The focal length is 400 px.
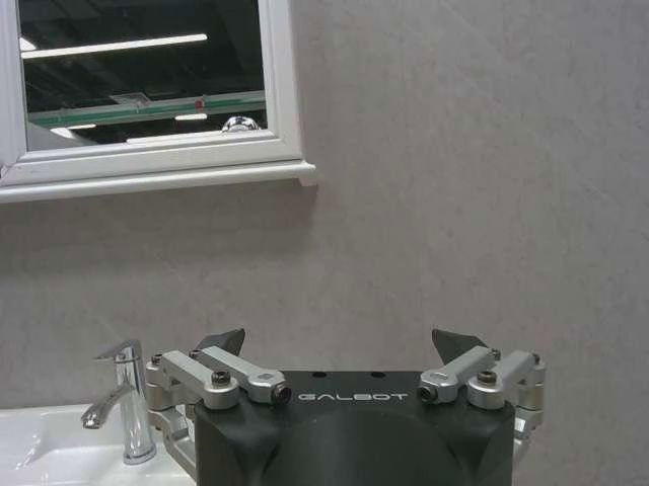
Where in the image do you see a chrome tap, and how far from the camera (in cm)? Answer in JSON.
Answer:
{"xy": [125, 406], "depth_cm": 62.2}

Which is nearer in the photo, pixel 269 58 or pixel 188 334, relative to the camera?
pixel 269 58

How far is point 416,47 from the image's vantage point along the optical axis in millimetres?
691

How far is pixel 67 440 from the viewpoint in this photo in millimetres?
679

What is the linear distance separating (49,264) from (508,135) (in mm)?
852

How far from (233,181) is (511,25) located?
55.1 centimetres

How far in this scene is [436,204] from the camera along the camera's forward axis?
0.687 meters

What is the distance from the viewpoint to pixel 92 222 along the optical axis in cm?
71.5

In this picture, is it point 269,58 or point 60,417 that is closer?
point 269,58

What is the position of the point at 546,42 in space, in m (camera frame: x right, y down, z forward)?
(0.391, -0.353, 0.679)

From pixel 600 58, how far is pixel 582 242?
0.318m

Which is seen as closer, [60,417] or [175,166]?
[175,166]

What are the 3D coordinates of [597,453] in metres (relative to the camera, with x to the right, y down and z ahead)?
(0.474, 0.354, 0.670)

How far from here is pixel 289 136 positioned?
0.588 metres

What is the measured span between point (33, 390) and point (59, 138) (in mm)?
459

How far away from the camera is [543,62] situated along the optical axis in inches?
26.73

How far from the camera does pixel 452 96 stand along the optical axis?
0.687 m

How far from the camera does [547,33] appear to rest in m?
0.679
